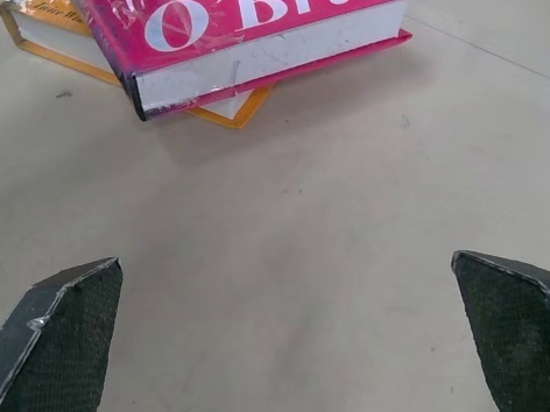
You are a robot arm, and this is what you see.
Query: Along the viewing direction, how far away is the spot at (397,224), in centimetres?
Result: 20.5 cm
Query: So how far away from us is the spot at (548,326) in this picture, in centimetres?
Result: 7.2 cm
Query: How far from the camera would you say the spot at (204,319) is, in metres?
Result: 0.168 m
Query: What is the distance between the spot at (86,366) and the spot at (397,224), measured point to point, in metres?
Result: 0.156 m
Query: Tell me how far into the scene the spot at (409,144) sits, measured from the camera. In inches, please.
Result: 9.4 in
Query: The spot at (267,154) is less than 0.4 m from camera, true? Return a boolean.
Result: true
